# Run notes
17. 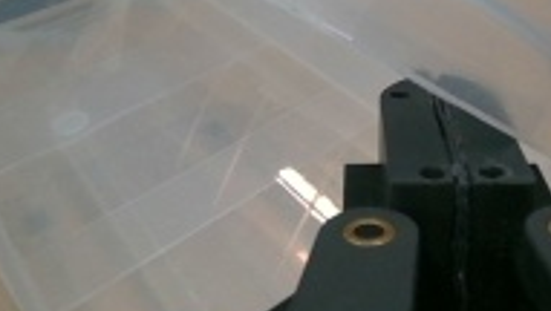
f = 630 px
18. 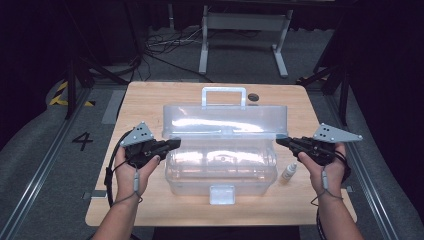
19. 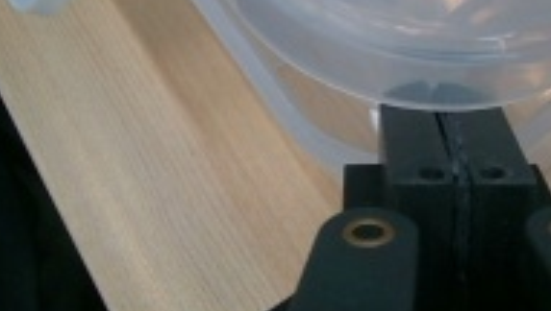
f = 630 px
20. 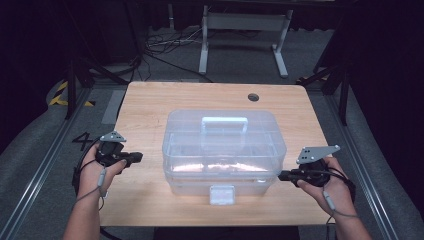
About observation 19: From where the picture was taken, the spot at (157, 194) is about 242 millimeters away.
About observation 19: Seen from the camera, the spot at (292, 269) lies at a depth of 222 millimeters.
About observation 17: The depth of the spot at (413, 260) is 66 millimeters.
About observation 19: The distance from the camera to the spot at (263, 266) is 224 millimeters.
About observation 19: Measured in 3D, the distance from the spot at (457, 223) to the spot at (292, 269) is 147 millimeters.
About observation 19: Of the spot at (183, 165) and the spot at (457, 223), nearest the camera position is the spot at (457, 223).
